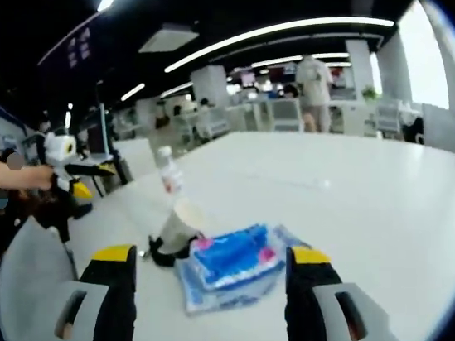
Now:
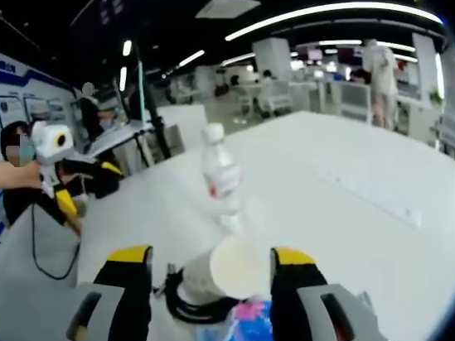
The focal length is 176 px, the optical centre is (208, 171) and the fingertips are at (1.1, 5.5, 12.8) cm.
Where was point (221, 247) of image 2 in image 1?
[181, 203]
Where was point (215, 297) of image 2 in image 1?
[186, 239]
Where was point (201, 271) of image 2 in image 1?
[172, 220]
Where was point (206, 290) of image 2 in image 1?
[177, 232]
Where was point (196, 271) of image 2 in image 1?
[167, 224]
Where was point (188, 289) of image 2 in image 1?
[165, 245]
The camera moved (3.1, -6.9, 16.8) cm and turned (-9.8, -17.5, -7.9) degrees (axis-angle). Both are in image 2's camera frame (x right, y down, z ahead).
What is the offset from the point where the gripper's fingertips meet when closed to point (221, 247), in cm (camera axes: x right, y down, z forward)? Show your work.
Match in image 1: (181, 203)
Lens distortion: small
Corrected for the turn = (181, 203) rotated by (9.8, 17.5, 7.9) degrees = (233, 172)
Parallax in y = 172 - 247 = -75 px
Pixels from centre = 172 - 171 = 1 px
Depth = (focal length * move down - pixels from centre * move ahead) / parallax = (176 * (-6.9) - 1 * 16.8) / (-75) = (-1214.4 - 16.8) / (-75) = -1231.2 / (-75) = 16.4 cm
Right of the camera ≈ 1.3 cm
Down from the camera ≈ 7.6 cm
Offset = (right, down, depth) - fingertips = (1.3, 7.6, 16.4) - (1.1, 5.5, 12.8) = (0.2, 2.1, 3.6) cm
Is that point where the fingertips would close? no
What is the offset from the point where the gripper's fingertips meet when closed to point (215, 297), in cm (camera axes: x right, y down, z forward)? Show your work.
Match in image 1: (186, 239)
Lens distortion: too large to triangulate
Depth by eye ≈ 17.6 cm
Right of the camera ≈ 1.0 cm
Down from the camera ≈ 15.6 cm
Offset = (right, down, depth) - fingertips = (1.0, 15.6, 17.6) - (1.1, 5.5, 12.8) = (-0.1, 10.1, 4.8) cm
Is that point where the fingertips would close? no
